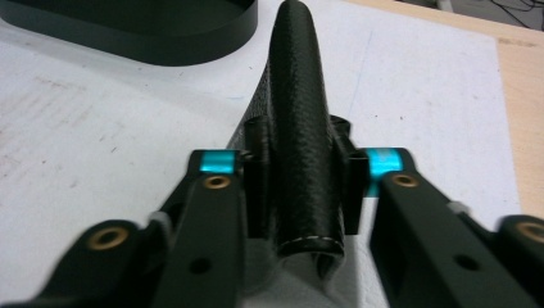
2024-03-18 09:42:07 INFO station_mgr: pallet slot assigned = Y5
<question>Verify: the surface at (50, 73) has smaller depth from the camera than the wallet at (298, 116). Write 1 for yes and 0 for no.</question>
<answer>0</answer>
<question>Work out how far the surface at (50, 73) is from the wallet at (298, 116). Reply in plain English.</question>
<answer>The segment joining the surface at (50, 73) and the wallet at (298, 116) has a length of 24.4 cm.</answer>
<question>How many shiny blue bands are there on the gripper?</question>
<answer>There are two shiny blue bands on the gripper.</answer>
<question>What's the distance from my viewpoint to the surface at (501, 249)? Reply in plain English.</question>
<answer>From the viewpoint of this photo, the surface at (501, 249) is 6.3 cm away.</answer>
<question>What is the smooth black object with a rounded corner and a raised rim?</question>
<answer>It looks like a black tray.</answer>
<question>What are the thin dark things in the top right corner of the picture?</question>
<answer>Dark cables</answer>
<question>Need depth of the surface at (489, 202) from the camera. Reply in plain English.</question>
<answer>The range from the camera to the surface at (489, 202) is 18.4 cm.</answer>
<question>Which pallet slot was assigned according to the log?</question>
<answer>Y5</answer>
